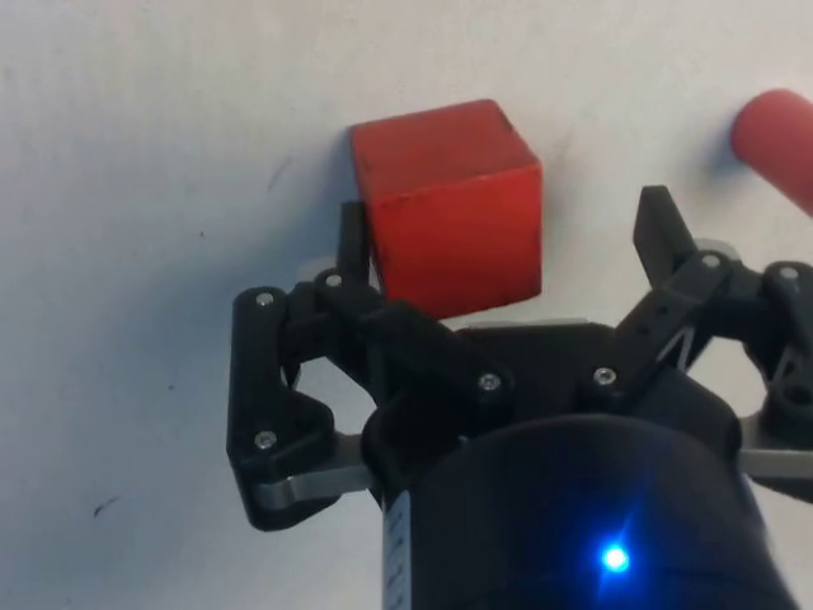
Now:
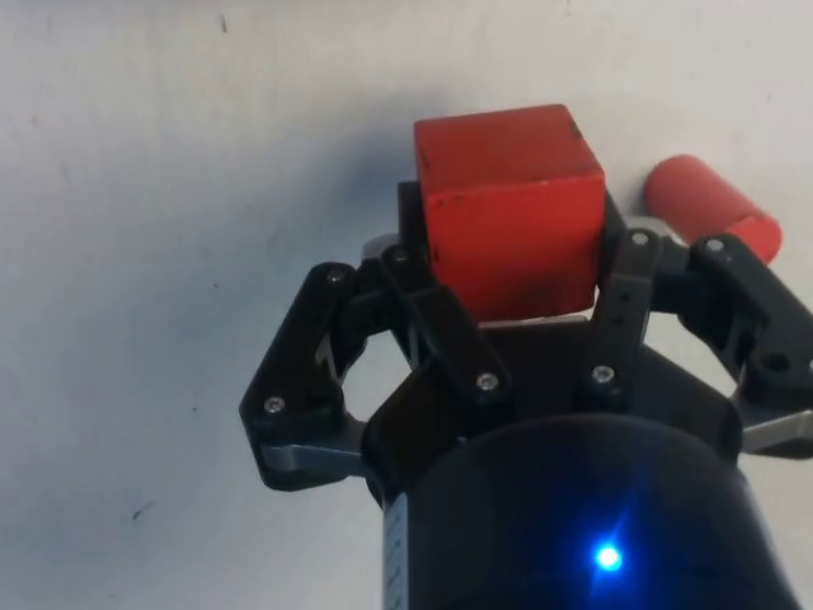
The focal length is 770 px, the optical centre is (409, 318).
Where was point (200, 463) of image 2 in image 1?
[179, 450]
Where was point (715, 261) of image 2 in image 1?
moved
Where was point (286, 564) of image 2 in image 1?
[277, 564]
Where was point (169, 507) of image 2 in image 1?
[142, 500]
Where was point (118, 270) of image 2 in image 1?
[79, 212]
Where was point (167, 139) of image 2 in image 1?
[142, 40]
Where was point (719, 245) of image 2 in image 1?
moved
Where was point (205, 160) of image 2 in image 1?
[192, 71]
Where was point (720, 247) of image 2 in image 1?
moved
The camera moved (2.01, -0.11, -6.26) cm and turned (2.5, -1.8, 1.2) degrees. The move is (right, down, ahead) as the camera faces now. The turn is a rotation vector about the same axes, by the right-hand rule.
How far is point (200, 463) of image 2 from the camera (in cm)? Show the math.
In image 1: (179, 450)
Lens distortion: small
Without the rotation = (179, 450) rotated by (-2.5, 1.8, -1.2) degrees = (206, 488)
Parallax in y = 488 - 463 = 25 px
Pixels from centre = 488 - 318 = 170 px
Depth = (focal length · move down - pixels from centre · move ahead) / parallax = (770 · (-0.11) - 170 · (-6.26)) / 25 = (-84.7 - (-1064.2)) / 25 = 979.5 / 25 = 39.2 cm
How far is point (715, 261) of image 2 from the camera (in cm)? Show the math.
In image 1: it moved, so can't triangulate
Depth ≈ 17.5 cm
